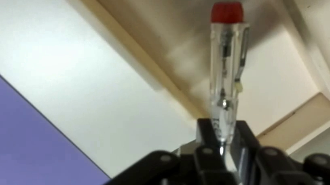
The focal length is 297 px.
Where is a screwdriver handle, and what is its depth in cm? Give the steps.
Position in the image: (225, 64)
Opposite edges: (228, 145), (230, 2)
Span in the image = √((230 - 228)² + (145 - 2)²) = 143 px
Real span ≈ 7.5 cm
Depth = focal length × real span / span in the image = 297 × 7.5 / 143 = 15.6 cm
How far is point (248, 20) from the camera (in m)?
0.193
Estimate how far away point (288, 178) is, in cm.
10.1
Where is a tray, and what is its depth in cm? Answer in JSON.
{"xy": [128, 39], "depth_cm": 18.9}
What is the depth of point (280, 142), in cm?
21.9
